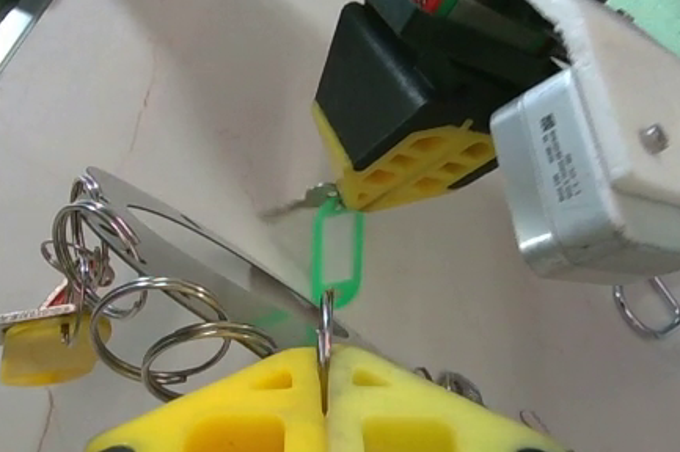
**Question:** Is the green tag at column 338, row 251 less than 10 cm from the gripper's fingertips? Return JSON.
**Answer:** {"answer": false}

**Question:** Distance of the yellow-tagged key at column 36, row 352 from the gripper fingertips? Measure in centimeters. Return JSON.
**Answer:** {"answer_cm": 7.9}

